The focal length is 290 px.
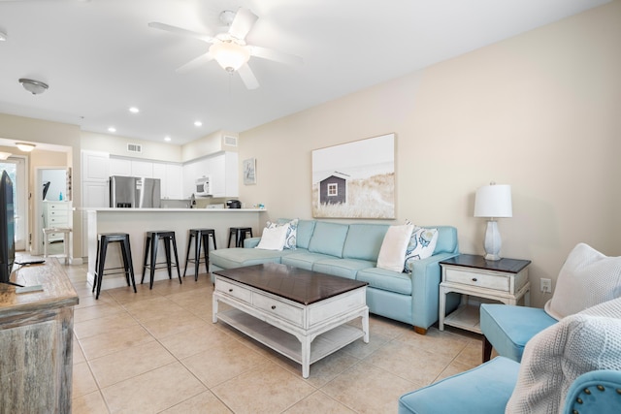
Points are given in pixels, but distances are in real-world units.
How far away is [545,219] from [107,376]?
355 cm

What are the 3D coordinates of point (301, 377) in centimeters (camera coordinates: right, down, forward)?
(-6, 109, 187)

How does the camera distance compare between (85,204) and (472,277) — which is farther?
(85,204)

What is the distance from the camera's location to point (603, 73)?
2.30 m

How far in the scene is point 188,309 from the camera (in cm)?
309

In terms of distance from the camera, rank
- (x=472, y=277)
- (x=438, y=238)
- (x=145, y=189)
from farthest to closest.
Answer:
(x=145, y=189) > (x=438, y=238) > (x=472, y=277)

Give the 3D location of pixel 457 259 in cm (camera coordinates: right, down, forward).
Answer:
(134, 48, 267)

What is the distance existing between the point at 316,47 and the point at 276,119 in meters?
2.41

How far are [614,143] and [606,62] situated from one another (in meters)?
0.65

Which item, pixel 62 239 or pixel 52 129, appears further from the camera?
pixel 62 239

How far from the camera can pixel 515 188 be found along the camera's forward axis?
8.80 ft

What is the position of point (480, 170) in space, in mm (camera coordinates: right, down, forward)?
(1679, -364, 2885)

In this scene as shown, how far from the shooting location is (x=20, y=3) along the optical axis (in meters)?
2.22

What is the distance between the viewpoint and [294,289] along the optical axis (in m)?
2.13

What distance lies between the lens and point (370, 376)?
189cm

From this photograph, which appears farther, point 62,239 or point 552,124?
point 62,239

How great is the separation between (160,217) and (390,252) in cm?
334

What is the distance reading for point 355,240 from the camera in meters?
3.53

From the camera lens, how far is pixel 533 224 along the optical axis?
2.60 meters

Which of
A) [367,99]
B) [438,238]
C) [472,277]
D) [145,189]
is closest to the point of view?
[472,277]

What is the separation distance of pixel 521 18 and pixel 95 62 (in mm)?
4110

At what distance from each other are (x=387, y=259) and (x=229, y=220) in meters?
3.12

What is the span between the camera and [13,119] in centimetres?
484
